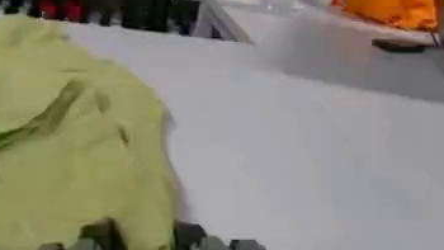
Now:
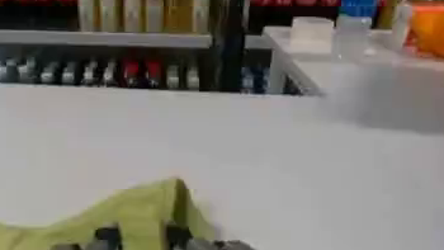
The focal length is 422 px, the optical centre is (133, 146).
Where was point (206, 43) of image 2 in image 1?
out of view
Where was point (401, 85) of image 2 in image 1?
[330, 40]
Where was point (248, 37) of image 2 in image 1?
out of view
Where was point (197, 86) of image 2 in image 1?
hidden
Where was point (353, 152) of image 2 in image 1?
[285, 103]
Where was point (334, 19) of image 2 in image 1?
out of view
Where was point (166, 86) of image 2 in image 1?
hidden
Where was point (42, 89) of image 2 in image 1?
out of view
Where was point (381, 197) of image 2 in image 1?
[316, 152]
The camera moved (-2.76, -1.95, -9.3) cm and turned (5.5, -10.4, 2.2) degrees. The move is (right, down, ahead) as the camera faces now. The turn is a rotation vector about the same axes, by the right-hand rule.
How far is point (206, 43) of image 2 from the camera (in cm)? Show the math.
Match in image 1: out of view, so can't triangulate
Depth by eye ≈ 133.4 cm
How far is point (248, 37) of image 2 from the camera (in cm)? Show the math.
Match in image 1: out of view, so can't triangulate
Depth by eye ≈ 132.4 cm
